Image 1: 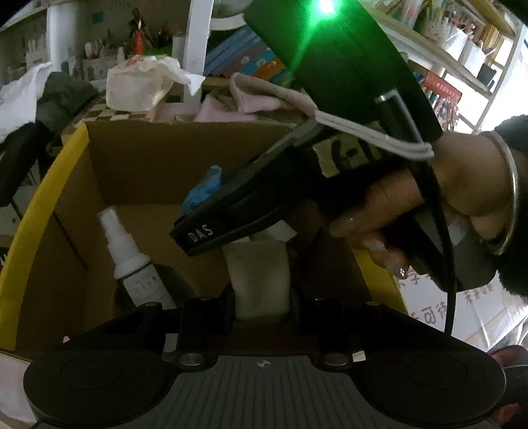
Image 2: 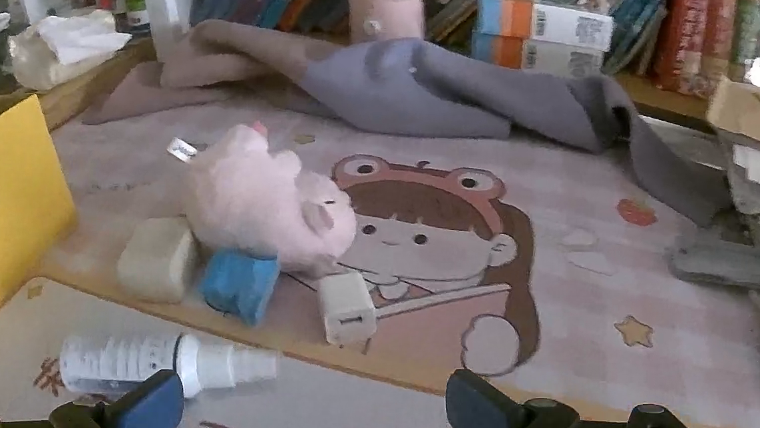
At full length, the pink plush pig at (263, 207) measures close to 0.109 m.
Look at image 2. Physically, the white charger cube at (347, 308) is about 0.039 m in length.
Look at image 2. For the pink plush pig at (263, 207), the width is 0.069 m.
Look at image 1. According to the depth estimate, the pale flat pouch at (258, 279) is 0.112 m from the camera.
